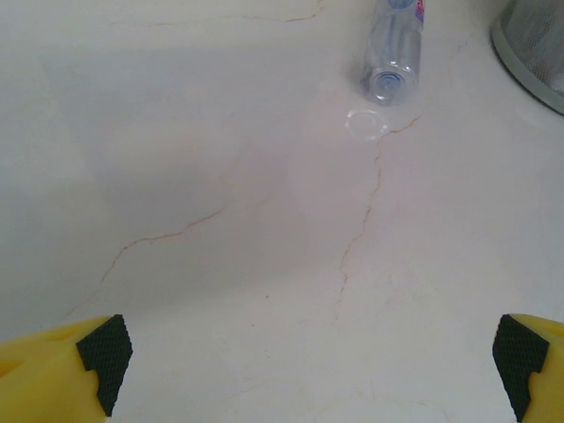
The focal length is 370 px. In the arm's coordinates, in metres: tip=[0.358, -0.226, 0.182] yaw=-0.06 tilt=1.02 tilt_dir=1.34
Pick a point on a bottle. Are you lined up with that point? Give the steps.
Bottle: at (392, 61)
Going straight down, the gripper lands at: (241, 384)
Offset right in the picture ≈ 0.108 m
Offset up in the picture ≈ 0.260 m
Picture right, in the arm's axes = (cos(yaw), sin(yaw)) = (cos(-0.06), sin(-0.06)) = (0.998, -0.060)
Picture up, in the arm's axes = (-sin(yaw), cos(yaw)) = (0.060, 0.998)
Move = offset right · picture right + offset up · picture up = 0.108 · (0.998, -0.060) + 0.260 · (0.060, 0.998) = (0.123, 0.253) m
Goal = tip + move = (0.358, -0.226) + (0.123, 0.253) = (0.481, 0.027) m
Length of the move = √(0.123² + 0.253²) = 0.281 m
Lined up (within 0.02 m)? 0.281 ≥ 0.02, so no
